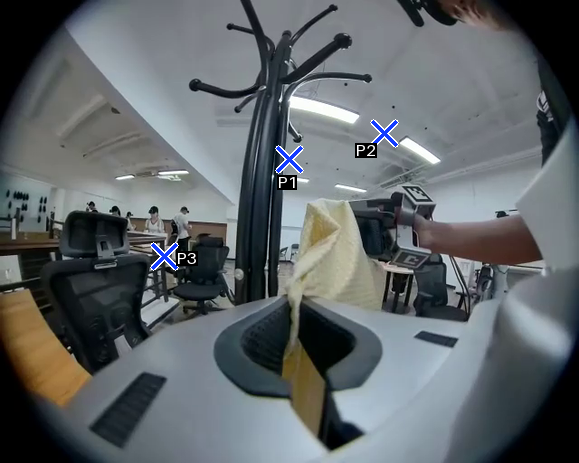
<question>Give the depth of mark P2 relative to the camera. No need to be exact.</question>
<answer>Depth: 2.4 m.</answer>
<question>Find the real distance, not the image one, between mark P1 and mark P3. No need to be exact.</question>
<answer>~3.8 m</answer>
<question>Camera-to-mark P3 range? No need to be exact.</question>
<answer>Somewhere near 1.4 m.</answer>
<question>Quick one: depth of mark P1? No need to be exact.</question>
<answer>3.8 m.</answer>
